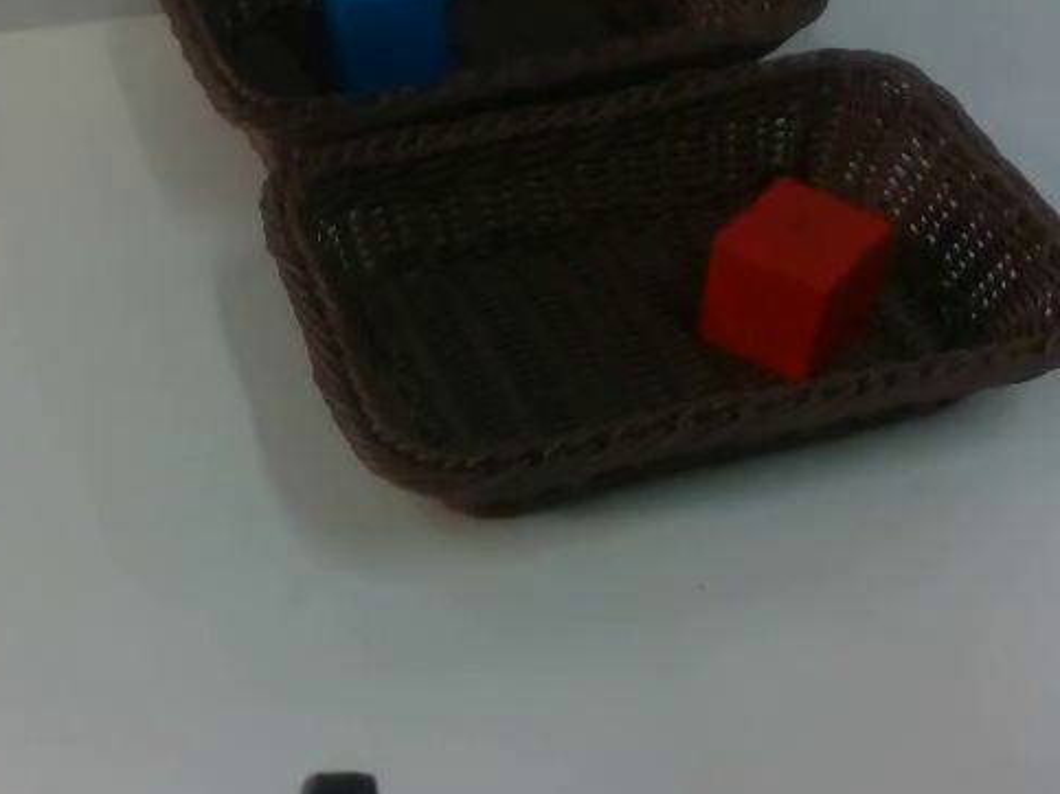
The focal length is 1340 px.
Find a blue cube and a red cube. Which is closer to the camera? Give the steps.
Blue cube: pixel (380, 9), depth ≈ 62.1 cm
Red cube: pixel (795, 273), depth ≈ 50.1 cm
Compare the depths: 50.1 < 62.1
Answer: red cube
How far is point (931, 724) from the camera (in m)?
0.449
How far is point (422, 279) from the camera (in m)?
0.576
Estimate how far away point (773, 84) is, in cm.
58.5
